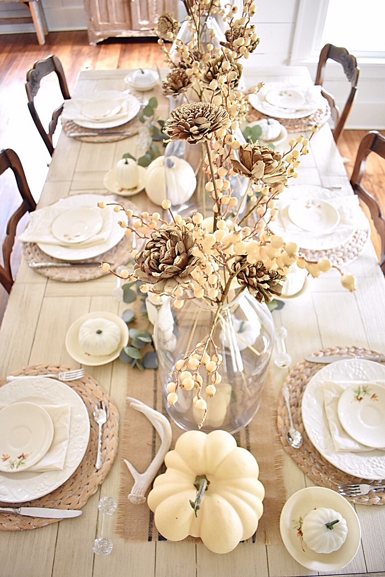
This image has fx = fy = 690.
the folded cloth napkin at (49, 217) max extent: 0.27 m
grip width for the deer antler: 0.10 m
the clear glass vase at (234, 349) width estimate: 0.26 m
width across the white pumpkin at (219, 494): 0.26 m
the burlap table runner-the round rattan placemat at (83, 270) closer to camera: The burlap table runner
